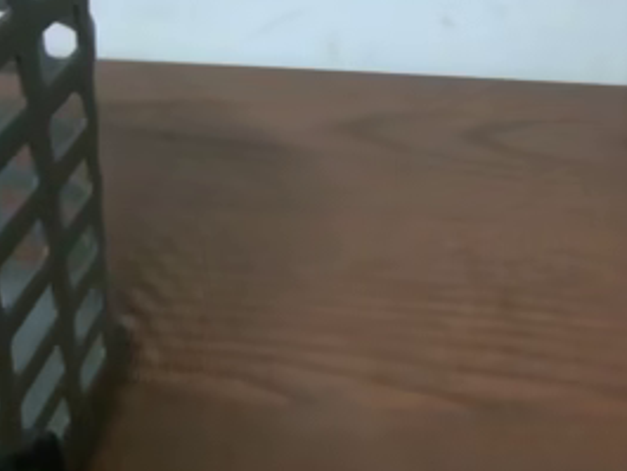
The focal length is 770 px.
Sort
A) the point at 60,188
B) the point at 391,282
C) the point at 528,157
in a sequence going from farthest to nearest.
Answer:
the point at 528,157, the point at 391,282, the point at 60,188

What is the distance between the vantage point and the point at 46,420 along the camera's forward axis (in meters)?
0.26

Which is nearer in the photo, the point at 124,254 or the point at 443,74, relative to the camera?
the point at 124,254

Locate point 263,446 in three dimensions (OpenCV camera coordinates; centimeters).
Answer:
(-1.8, 8.2, 31.1)

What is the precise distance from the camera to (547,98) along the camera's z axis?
0.57m

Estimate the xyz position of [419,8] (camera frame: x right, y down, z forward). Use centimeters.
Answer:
(8.2, -17.4, 57.9)

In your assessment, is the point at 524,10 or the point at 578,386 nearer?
the point at 578,386

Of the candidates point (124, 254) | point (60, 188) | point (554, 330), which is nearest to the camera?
point (60, 188)

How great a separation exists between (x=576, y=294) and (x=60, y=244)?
248 mm

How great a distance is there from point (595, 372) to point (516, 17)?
333 millimetres

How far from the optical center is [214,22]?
60.6 centimetres

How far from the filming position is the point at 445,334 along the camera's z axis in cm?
35.8

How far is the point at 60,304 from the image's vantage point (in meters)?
0.26

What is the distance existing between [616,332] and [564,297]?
0.109 feet

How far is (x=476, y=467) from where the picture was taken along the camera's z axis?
0.972 ft

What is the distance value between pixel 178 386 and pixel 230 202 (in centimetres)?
14.6

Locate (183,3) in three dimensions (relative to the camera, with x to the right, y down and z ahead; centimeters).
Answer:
(-9.7, -17.7, 60.0)

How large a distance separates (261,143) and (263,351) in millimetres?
197

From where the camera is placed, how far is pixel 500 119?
21.34 inches

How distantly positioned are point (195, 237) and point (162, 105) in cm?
16.9

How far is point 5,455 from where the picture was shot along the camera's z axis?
9.2 cm

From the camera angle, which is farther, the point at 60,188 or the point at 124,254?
the point at 124,254

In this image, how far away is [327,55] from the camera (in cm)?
61.0
